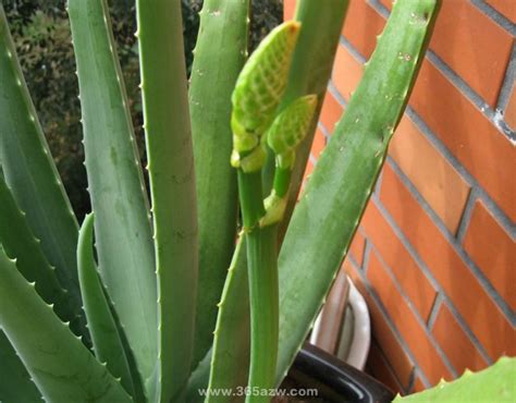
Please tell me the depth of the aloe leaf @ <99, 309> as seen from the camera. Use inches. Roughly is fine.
41 in.
